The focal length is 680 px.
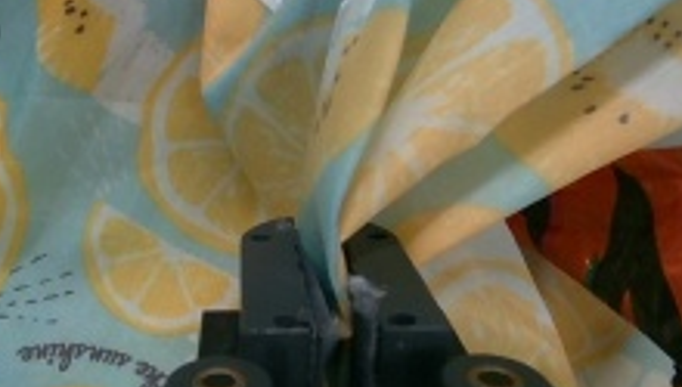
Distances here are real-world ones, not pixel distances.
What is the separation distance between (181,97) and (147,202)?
2.7cm

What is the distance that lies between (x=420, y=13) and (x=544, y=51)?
0.055 feet

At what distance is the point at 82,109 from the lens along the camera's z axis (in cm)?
15.3

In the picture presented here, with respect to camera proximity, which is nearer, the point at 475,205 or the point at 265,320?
the point at 265,320

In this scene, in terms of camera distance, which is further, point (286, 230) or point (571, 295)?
point (571, 295)

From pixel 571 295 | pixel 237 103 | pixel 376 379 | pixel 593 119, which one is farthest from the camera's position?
pixel 571 295

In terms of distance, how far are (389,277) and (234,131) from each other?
0.06 m

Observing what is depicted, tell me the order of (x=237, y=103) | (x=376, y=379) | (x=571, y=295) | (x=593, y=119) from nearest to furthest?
(x=376, y=379) < (x=593, y=119) < (x=237, y=103) < (x=571, y=295)

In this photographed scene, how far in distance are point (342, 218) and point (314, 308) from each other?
1.4cm

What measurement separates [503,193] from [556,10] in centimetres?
2.7

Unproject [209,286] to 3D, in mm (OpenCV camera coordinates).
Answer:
(-30, 21, 147)

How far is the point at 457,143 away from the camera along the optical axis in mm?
93

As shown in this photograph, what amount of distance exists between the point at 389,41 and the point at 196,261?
0.08 m

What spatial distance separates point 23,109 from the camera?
0.15 m

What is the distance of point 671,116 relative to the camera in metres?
0.10

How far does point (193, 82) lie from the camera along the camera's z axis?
0.522 feet

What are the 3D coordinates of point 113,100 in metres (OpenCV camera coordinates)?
(-0.054, -0.022, 0.156)

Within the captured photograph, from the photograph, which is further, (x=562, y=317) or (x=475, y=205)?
(x=562, y=317)

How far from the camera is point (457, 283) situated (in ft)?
0.45

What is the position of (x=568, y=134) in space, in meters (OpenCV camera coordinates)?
(0.033, -0.009, 0.104)

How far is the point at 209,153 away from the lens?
0.522 feet

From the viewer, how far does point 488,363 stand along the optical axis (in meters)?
0.07

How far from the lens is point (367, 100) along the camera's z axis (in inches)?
3.66
